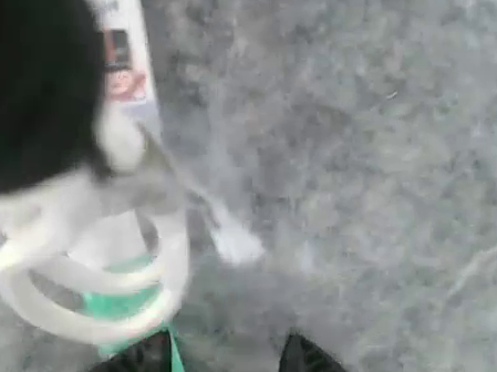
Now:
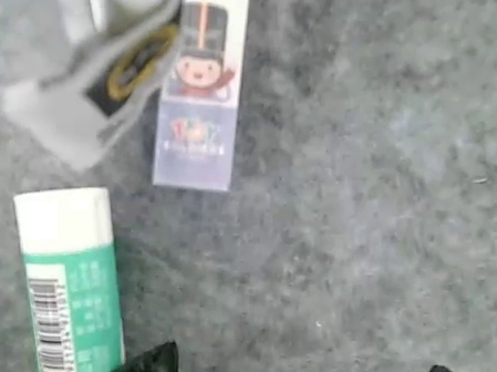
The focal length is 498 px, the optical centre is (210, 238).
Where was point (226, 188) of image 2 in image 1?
moved
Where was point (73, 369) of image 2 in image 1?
moved
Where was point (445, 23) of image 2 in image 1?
out of view
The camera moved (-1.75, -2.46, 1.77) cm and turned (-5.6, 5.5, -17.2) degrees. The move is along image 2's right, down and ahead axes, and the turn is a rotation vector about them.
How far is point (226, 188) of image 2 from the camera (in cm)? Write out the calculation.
Same point in image 1: it moved, so can't triangulate
Estimated depth: about 12.0 cm
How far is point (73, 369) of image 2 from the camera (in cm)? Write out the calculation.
Same point in image 1: it moved, so can't triangulate
Estimated depth: about 10.8 cm
